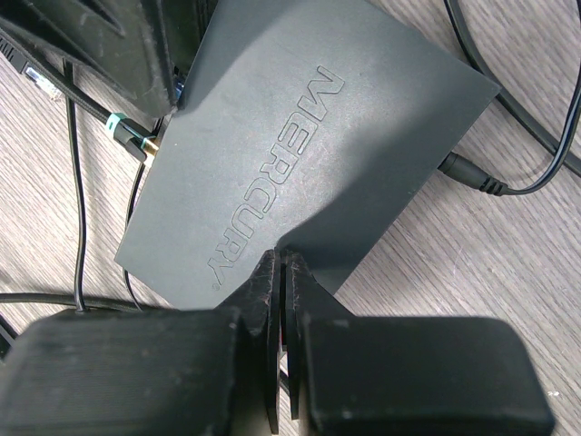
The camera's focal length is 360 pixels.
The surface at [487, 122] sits 137mm from the camera.
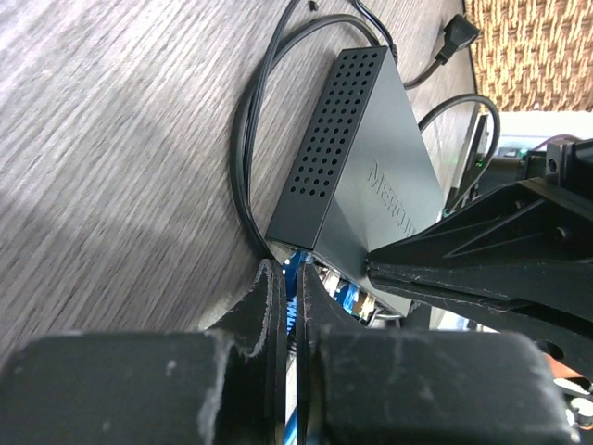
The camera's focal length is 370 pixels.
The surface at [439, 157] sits 388mm from the camera.
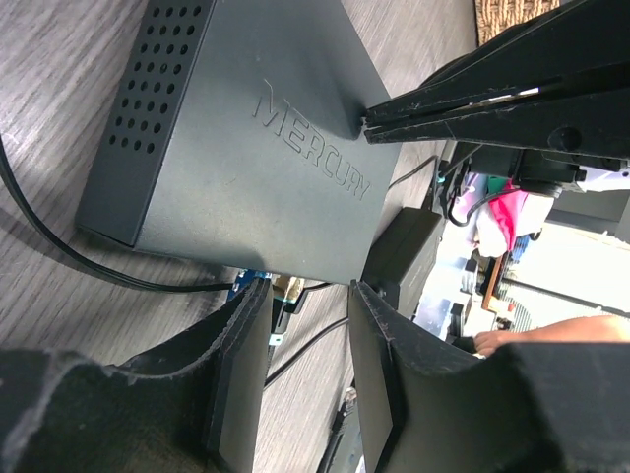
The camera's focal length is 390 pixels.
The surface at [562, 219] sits 3759mm from the camera.
